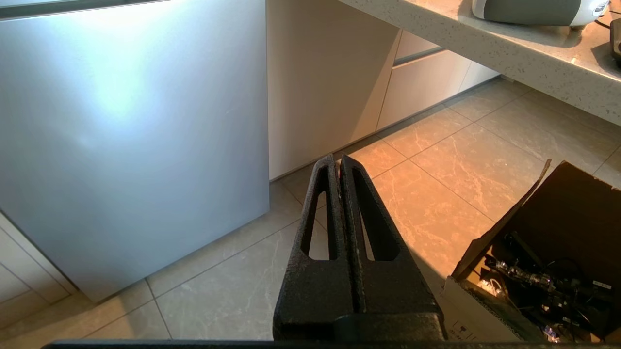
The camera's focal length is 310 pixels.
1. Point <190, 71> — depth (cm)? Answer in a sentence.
The distance from the camera to point <190, 71> is 67.3 centimetres.
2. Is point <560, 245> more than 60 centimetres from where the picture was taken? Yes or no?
Yes
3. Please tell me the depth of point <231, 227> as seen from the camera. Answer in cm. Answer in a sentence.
In this image, the depth of point <231, 227> is roughly 108.7 centimetres.
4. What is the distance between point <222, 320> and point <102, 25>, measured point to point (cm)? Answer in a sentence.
From point <222, 320> to point <102, 25> it is 80.1 centimetres.
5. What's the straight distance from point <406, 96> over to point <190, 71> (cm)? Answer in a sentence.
The vector from point <406, 96> to point <190, 71> has a length of 105.3 centimetres.
